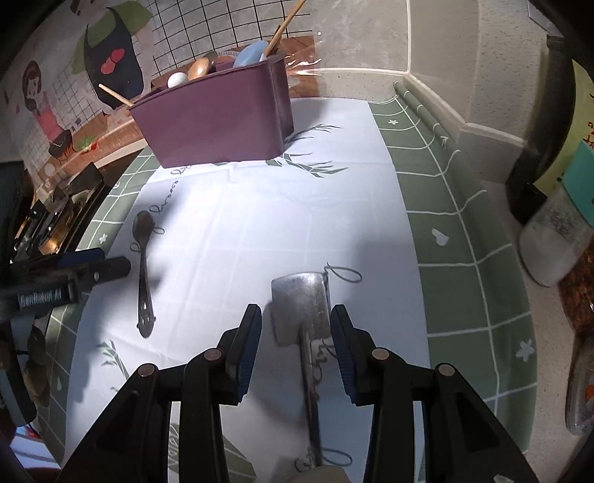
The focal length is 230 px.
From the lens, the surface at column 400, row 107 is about 257 millimetres away.
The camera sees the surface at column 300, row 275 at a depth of 144 millimetres.
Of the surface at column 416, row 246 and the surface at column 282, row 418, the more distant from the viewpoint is the surface at column 416, row 246.
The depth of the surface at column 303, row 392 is 106 millimetres.
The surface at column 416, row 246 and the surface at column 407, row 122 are 196 millimetres apart.
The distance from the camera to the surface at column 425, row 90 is 199 millimetres.
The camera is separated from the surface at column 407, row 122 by 235 millimetres.
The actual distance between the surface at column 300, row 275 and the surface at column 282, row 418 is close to 87 millimetres.
